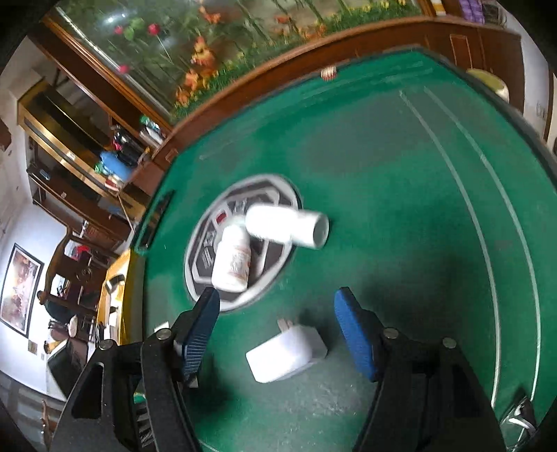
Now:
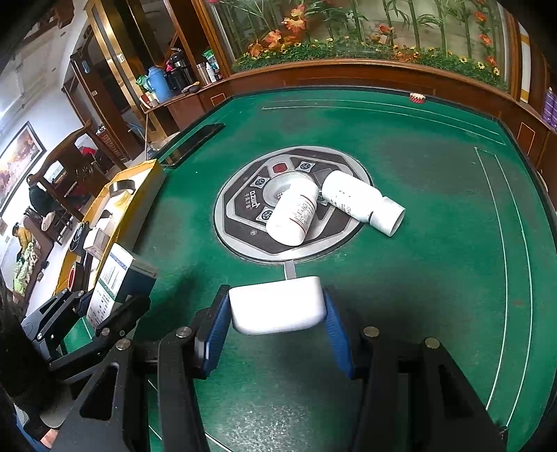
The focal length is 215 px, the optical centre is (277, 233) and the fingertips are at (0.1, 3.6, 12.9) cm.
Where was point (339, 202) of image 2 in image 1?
[264, 236]
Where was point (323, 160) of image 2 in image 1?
[254, 191]
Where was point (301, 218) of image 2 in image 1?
[234, 269]
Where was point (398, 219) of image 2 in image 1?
[317, 228]
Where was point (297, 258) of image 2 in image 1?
[250, 298]
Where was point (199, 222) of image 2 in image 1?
[178, 292]
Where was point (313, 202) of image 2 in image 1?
[242, 248]
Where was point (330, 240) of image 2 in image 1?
[272, 271]
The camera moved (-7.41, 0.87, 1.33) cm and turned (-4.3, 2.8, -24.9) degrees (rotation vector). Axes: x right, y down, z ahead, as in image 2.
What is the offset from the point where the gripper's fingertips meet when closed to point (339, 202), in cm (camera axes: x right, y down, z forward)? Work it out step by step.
In image 1: (264, 236)
Lens distortion: small
Without the rotation = (264, 236) rotated by (4.3, -2.8, 24.9) degrees = (257, 212)
Parallax in x = 257 - 339 = -82 px
Pixels from centre = 257 - 277 = -20 px
Depth = (focal length · move right - pixels from centre · move ahead) / parallax = (215 · (-7.41) - (-20) · 1.33) / (-82) = (-1593.15 - (-26.6)) / (-82) = -1566.55 / (-82) = 19.1 cm
Right of the camera ≈ 5.7 cm
Down from the camera ≈ -2.9 cm
Offset = (right, down, depth) - fingertips = (5.7, -2.9, 19.1) - (0.1, 3.6, 12.9) = (5.6, -6.5, 6.2) cm
If I closed now, would that point be between the fingertips? no
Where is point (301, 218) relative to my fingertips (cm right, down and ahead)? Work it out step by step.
In image 1: (234, 269)
Lens distortion: small
Without the rotation = (234, 269) rotated by (4.3, -2.8, 24.9) degrees = (216, 230)
Parallax in x = 216 - 301 = -85 px
Pixels from centre = 216 - 277 = -61 px
Depth = (focal length · move right - pixels from centre · move ahead) / parallax = (215 · (-7.41) - (-61) · 1.33) / (-85) = (-1593.15 - (-81.13)) / (-85) = -1512.02 / (-85) = 17.8 cm
Right of the camera = (x - centre x) · depth / focal length = (301 - 277) · 17.8 / 215 = 2.0 cm
Down from the camera = (y - centre y) · depth / focal length = (218 - 233) · 17.8 / 215 = -1.2 cm
Offset = (right, down, depth) - fingertips = (2.0, -1.2, 17.8) - (0.1, 3.6, 12.9) = (1.9, -4.8, 4.9) cm
If I closed now, would that point be between the fingertips? no
